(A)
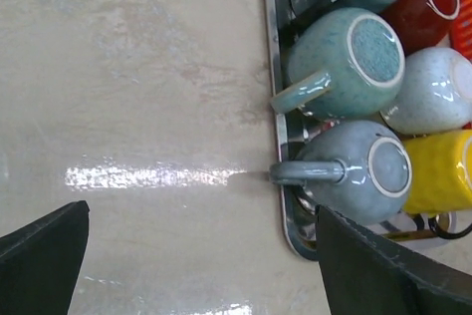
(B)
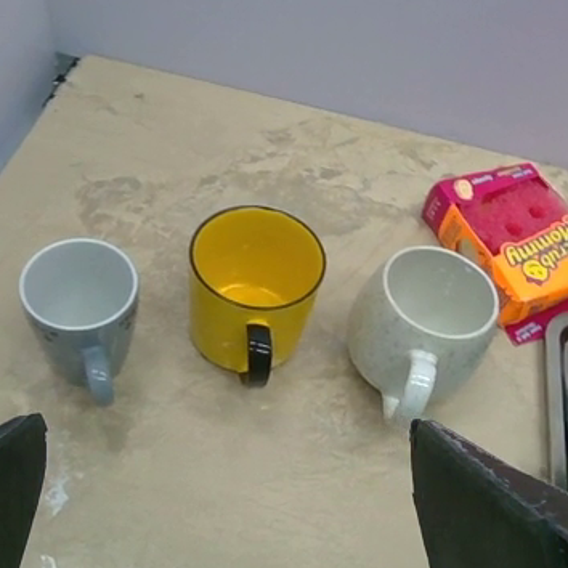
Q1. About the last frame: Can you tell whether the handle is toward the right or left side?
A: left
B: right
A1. B

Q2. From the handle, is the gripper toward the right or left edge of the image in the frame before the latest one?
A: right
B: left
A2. B

